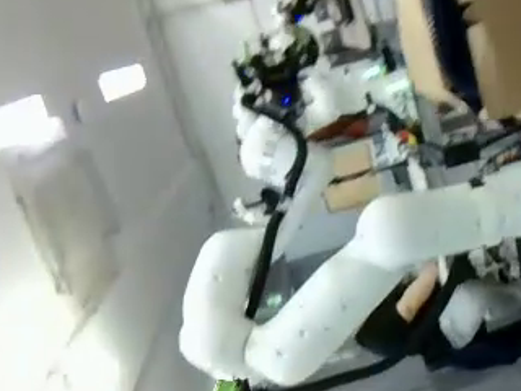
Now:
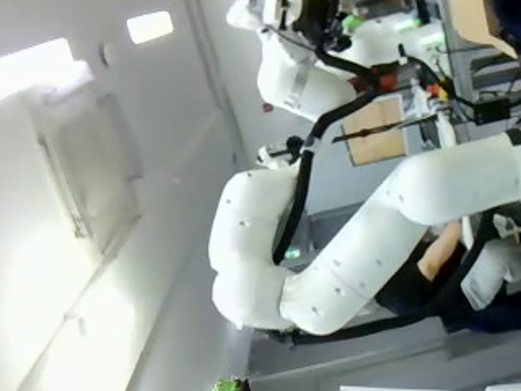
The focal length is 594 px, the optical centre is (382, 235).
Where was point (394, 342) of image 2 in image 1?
[376, 385]
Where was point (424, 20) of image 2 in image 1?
[390, 67]
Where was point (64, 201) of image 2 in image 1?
[43, 257]
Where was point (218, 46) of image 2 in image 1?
[191, 98]
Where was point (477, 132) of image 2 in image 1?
[448, 175]
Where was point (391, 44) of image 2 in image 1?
[358, 94]
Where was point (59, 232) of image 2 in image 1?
[40, 288]
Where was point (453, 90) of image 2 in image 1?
[422, 135]
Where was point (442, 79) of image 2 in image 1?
[409, 124]
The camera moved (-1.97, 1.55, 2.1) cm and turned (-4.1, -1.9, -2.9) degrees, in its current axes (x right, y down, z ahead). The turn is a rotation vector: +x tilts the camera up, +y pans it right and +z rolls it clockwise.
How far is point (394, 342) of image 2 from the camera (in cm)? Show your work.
In image 1: (376, 385)
Lens distortion: small
With the camera's turn undone = (376, 385) rotated by (4.1, 1.9, 2.9) degrees = (389, 341)
Disparity in x = 389 − 394 = -5 px, too small to triangulate
Depth ≈ 443.9 cm
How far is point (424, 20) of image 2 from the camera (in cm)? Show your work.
In image 1: (390, 67)
Lens distortion: too large to triangulate
Depth ≈ 262.2 cm
